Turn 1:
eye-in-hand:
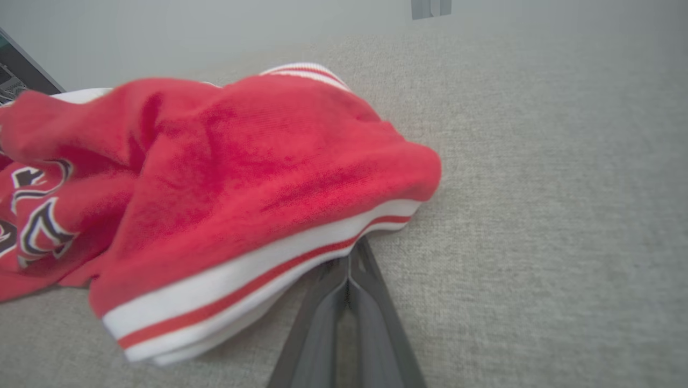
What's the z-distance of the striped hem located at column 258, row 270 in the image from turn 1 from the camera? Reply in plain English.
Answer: The distance between the camera and the striped hem located at column 258, row 270 in the image from turn 1 comes out to 7.0cm.
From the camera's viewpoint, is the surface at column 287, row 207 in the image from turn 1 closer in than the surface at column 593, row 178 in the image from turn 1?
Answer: Yes
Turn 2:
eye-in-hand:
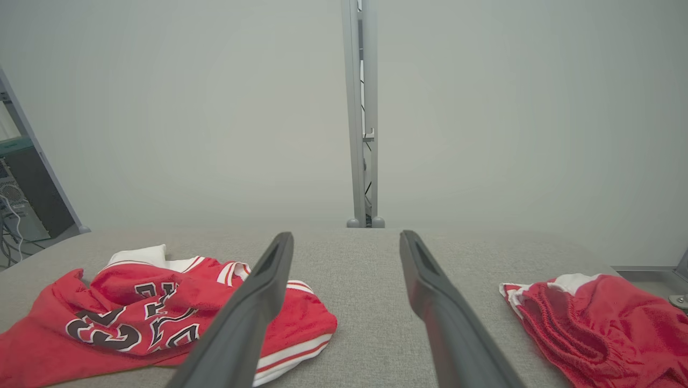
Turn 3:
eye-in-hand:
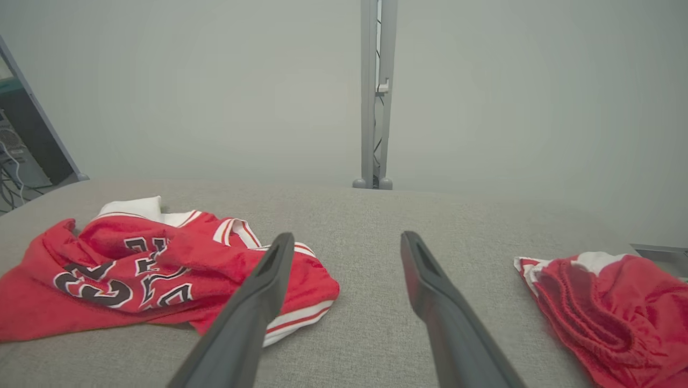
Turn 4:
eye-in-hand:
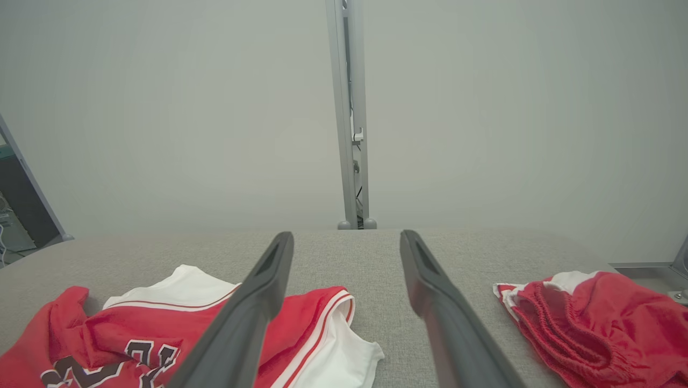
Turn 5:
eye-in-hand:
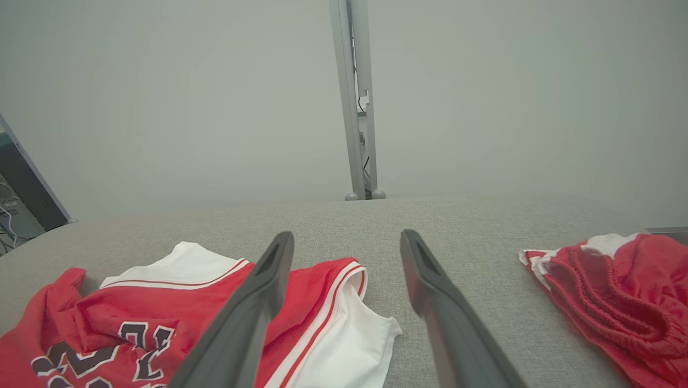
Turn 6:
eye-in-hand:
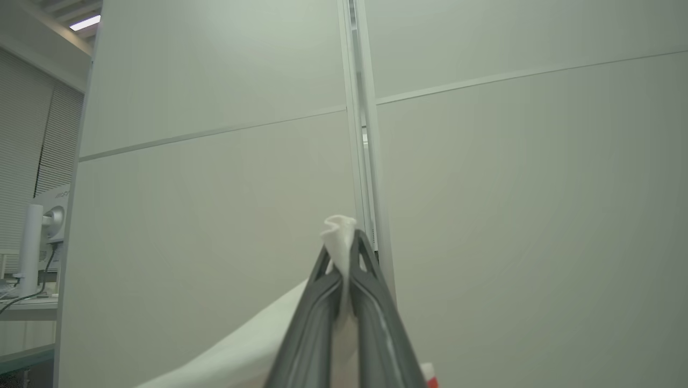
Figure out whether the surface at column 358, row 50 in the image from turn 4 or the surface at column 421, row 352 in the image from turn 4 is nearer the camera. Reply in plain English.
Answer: Between the surface at column 421, row 352 in the image from turn 4 and the surface at column 358, row 50 in the image from turn 4, the lens is nearest to the surface at column 421, row 352 in the image from turn 4.
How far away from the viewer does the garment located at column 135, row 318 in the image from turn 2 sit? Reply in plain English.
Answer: The distance between the lens and the garment located at column 135, row 318 in the image from turn 2 is 26.5cm.
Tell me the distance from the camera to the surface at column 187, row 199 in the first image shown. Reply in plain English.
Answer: The surface at column 187, row 199 in the first image shown has a depth from the camera of 6.7cm.
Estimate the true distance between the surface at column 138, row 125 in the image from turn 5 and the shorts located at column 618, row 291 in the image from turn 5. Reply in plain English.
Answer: The segment joining the surface at column 138, row 125 in the image from turn 5 and the shorts located at column 618, row 291 in the image from turn 5 has a length of 95.6cm.
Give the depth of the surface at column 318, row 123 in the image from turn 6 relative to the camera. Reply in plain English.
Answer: From where the picture was taken, the surface at column 318, row 123 in the image from turn 6 is about 71.8cm away.
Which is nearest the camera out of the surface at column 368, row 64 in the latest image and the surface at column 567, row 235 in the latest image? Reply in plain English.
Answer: Of the surface at column 368, row 64 in the latest image and the surface at column 567, row 235 in the latest image, the one in front from the camera's view is the surface at column 567, row 235 in the latest image.
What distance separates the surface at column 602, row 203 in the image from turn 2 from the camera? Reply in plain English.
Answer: Seen from the camera, the surface at column 602, row 203 in the image from turn 2 lies at a depth of 69.5cm.
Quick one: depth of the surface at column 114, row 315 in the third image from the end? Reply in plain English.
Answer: Along the camera's viewing axis, the surface at column 114, row 315 in the third image from the end is 25.0cm out.
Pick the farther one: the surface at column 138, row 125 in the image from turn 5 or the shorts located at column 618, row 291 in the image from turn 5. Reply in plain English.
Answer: Of the surface at column 138, row 125 in the image from turn 5 and the shorts located at column 618, row 291 in the image from turn 5, the more remote from the camera is the surface at column 138, row 125 in the image from turn 5.
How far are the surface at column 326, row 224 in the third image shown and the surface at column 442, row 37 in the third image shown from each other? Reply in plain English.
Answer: The straight-line distance between the surface at column 326, row 224 in the third image shown and the surface at column 442, row 37 in the third image shown is 49.2cm.
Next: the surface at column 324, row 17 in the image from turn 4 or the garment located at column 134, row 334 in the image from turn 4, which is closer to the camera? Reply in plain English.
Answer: Comparing how far the surface at column 324, row 17 in the image from turn 4 and the garment located at column 134, row 334 in the image from turn 4 are from the camera, the nearer is the garment located at column 134, row 334 in the image from turn 4.
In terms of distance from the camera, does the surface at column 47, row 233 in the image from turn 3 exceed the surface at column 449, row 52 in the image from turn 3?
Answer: No
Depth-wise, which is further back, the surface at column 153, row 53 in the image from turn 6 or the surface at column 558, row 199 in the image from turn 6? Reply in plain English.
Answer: Of the surface at column 153, row 53 in the image from turn 6 and the surface at column 558, row 199 in the image from turn 6, the camera is farther from the surface at column 153, row 53 in the image from turn 6.
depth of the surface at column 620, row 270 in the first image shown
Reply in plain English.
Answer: From the lens, the surface at column 620, row 270 in the first image shown is about 7.5cm away.
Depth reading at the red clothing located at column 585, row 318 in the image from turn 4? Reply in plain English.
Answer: Looking through the camera, the red clothing located at column 585, row 318 in the image from turn 4 is about 23.1cm away.
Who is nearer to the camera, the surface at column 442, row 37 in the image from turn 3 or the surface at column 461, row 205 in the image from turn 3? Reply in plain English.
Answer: Looking at the surface at column 442, row 37 in the image from turn 3 and the surface at column 461, row 205 in the image from turn 3, what sits nearer the lens is the surface at column 461, row 205 in the image from turn 3.
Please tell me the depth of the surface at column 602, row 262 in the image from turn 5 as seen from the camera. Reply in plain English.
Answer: The depth at the surface at column 602, row 262 in the image from turn 5 is 20.7cm.
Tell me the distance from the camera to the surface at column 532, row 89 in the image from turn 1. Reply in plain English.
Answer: The surface at column 532, row 89 in the image from turn 1 sits 12.8cm from the camera.
